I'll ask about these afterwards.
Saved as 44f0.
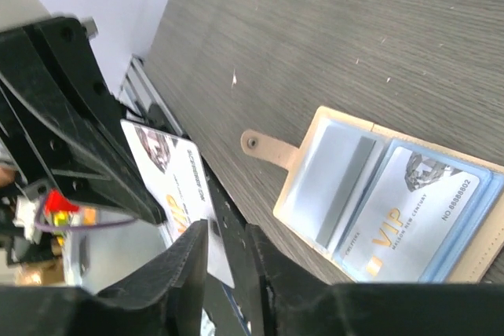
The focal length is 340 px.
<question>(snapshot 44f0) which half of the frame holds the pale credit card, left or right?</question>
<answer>Right.</answer>
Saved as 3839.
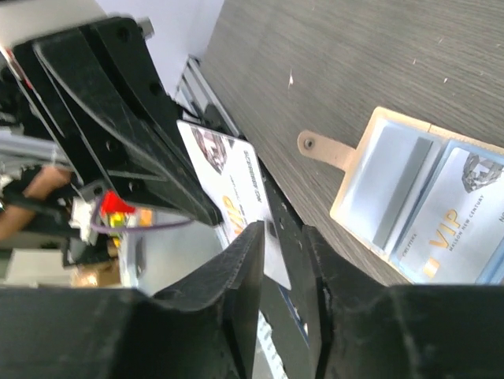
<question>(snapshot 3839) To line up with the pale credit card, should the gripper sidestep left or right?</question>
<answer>Right.</answer>
